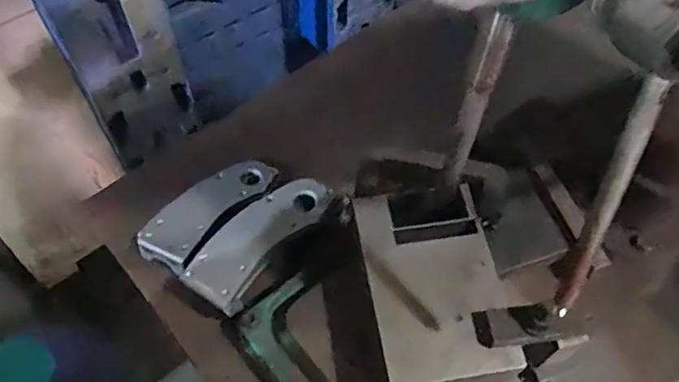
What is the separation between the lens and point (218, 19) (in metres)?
1.04

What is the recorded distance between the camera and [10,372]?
0.49m

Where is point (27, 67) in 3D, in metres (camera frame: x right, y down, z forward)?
(-0.483, -0.192, 0.912)

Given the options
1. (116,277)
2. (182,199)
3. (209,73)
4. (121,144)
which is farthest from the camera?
(116,277)

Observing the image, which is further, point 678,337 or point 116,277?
point 116,277

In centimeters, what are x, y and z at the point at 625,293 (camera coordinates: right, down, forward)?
(29.7, 10.6, 61.1)

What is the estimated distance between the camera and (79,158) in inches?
43.93

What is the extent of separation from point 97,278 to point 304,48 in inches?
27.83

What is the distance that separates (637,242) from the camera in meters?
0.61

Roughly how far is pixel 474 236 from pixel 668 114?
199mm

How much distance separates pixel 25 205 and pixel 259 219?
0.71 metres

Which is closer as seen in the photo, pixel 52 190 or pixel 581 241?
pixel 581 241

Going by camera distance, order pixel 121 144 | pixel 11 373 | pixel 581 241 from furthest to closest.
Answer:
pixel 121 144 → pixel 11 373 → pixel 581 241

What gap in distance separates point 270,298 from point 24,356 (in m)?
0.23

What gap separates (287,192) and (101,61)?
1.191ft

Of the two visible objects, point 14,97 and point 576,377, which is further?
point 14,97

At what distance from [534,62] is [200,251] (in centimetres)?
49.5

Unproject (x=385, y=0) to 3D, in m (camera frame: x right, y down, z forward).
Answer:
(0.081, -0.338, 1.046)

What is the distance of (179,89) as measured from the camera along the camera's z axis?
90.7 cm

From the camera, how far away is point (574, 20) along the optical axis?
29.07 inches

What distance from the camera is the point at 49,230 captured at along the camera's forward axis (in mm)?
1158

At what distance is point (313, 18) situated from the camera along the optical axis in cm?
113.1

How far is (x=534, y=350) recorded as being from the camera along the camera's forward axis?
548mm
